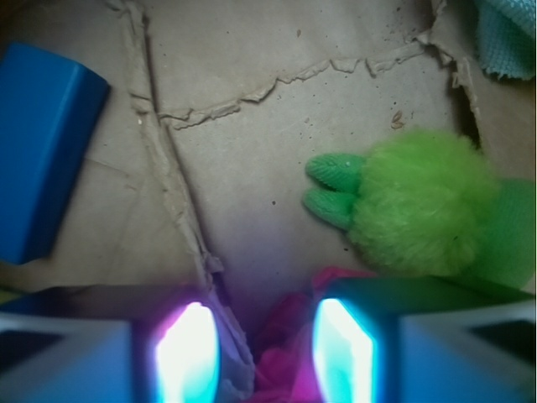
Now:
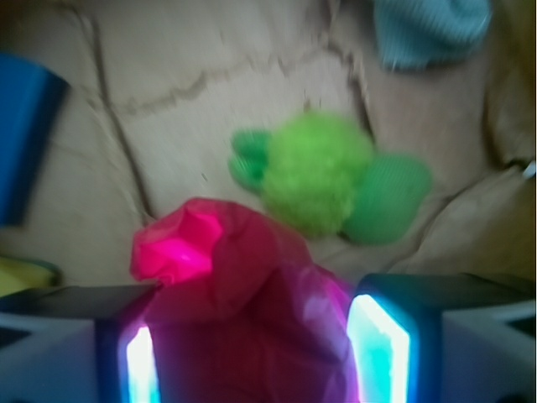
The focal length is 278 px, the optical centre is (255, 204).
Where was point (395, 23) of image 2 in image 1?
[508, 27]
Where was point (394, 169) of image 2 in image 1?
[525, 205]
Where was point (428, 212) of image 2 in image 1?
hidden
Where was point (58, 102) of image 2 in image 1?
[99, 108]
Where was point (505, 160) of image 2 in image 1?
out of view
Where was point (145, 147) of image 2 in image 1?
[203, 166]
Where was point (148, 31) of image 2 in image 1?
[208, 25]
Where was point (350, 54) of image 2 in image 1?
[453, 59]
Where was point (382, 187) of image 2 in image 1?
[512, 228]
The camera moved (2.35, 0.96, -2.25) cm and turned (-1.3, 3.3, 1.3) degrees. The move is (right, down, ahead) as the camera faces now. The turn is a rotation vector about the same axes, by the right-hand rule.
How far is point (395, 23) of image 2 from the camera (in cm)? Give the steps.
In image 1: (508, 27)
Lens distortion: too large to triangulate
Depth ≈ 10.7 cm
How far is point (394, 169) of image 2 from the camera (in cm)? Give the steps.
In image 1: (525, 205)
Lens distortion: too large to triangulate
Depth ≈ 10.0 cm
